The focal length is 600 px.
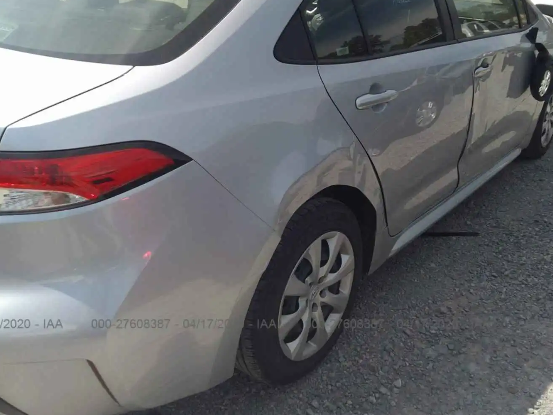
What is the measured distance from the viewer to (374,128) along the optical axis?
7.91 feet

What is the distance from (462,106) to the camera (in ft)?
9.79

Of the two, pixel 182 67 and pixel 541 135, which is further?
pixel 541 135

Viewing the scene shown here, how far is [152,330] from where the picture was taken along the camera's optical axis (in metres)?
1.78

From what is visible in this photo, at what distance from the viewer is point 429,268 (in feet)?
10.9

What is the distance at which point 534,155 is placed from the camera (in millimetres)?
4463

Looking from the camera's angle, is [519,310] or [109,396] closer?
[109,396]

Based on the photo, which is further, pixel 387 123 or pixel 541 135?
pixel 541 135

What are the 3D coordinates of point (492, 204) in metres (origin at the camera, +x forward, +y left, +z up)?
(3.99, -1.45, 0.02)

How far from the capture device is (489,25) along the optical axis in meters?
3.30

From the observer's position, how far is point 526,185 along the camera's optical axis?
167 inches

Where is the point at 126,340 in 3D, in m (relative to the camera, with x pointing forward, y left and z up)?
(1.73, 0.42, -0.37)

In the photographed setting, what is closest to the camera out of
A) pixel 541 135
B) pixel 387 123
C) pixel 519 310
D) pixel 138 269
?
pixel 138 269

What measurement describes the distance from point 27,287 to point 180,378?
1.92 ft

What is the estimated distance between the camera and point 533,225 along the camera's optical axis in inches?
147

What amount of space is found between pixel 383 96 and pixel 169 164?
42.1 inches

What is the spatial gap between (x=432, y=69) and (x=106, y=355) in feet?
6.14

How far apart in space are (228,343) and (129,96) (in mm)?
883

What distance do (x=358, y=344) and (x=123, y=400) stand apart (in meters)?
1.23

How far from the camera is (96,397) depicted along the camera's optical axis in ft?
5.93

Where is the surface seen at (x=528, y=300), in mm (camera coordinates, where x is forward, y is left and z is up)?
(3065, -1288, -475)

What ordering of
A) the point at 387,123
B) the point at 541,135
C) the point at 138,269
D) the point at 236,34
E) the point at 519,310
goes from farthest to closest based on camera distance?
the point at 541,135
the point at 519,310
the point at 387,123
the point at 236,34
the point at 138,269

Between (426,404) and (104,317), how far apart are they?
1.42 meters
